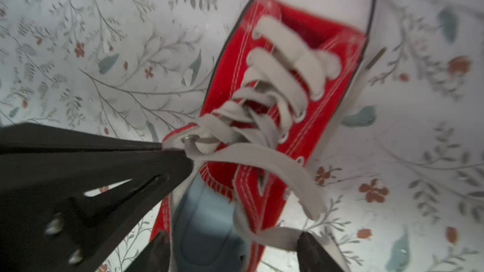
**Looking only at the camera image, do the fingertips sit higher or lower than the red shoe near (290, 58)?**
In the camera image, the fingertips appear lower than the red shoe near (290, 58).

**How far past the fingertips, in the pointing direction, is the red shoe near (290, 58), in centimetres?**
Measured along the approach axis, the fingertips are short of the red shoe near (290, 58) by 5.7 cm.

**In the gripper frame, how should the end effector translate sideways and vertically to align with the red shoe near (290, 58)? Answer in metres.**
To line the gripper up with the red shoe near (290, 58) in its own frame, it should move 0.032 m to the right and 0.071 m up.

